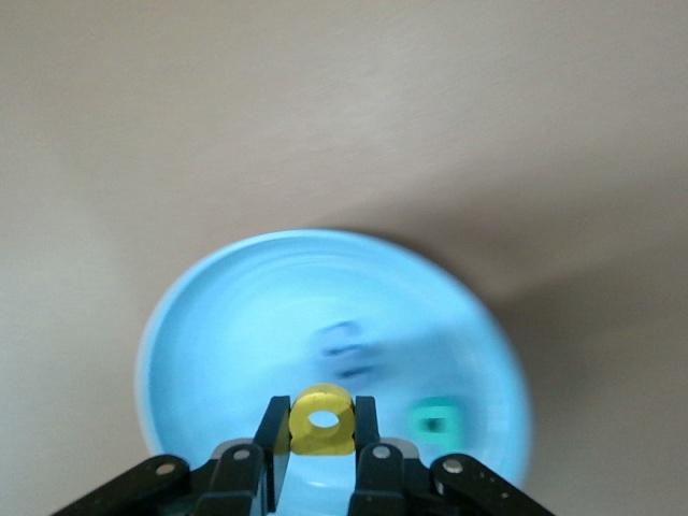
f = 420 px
[request] the depth at the surface at (122, 92)? Round it.
[reply] 21 centimetres
[request] How big is the depth gap between the surface at (427, 371) and the surface at (267, 427)? Round it.
[reply] 7 centimetres
[request] I want to know how far the surface at (619, 80) is from the camera. Round it.
[reply] 17 centimetres
[request] Tell me if the surface at (560, 143) is nearer to the camera than 40 centimetres. (yes/no)
[reply] yes
[request] Distance of the surface at (363, 148) from the lens? Round it.
[reply] 20 centimetres
[request] Depth reading at the surface at (669, 319)? Round it.
[reply] 19 centimetres
